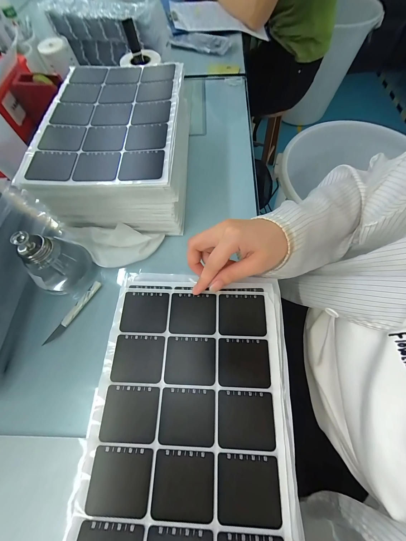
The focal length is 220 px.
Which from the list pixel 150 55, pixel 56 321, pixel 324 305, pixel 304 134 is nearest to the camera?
pixel 324 305

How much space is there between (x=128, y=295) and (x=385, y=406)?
29.9cm

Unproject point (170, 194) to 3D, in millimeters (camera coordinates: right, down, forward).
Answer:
(-43, -101, 288)

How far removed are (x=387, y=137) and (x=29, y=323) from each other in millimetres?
1145

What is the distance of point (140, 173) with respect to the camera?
0.903 feet

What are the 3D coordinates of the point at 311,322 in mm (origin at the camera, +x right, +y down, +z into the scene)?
(176, 84, 353)

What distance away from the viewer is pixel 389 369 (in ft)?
0.703

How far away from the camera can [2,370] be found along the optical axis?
0.943 ft

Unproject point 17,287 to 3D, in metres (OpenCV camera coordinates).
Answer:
(-0.267, 0.025, 0.312)

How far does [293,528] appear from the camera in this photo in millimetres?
185

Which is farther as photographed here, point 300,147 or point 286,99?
point 286,99

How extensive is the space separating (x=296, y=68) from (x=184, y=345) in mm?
1095

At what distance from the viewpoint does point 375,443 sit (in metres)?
0.220

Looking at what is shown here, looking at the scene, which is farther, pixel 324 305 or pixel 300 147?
pixel 300 147

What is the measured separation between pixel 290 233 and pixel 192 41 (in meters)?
0.739

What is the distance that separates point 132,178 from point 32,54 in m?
0.558

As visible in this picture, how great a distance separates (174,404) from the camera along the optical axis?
0.225 metres

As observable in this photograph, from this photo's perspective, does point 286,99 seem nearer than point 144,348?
No

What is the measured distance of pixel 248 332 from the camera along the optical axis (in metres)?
0.252

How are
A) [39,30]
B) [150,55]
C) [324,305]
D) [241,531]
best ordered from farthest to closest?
[39,30], [150,55], [324,305], [241,531]

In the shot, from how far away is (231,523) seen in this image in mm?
187

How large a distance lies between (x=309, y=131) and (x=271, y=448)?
0.891 meters

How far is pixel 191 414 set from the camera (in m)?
0.222
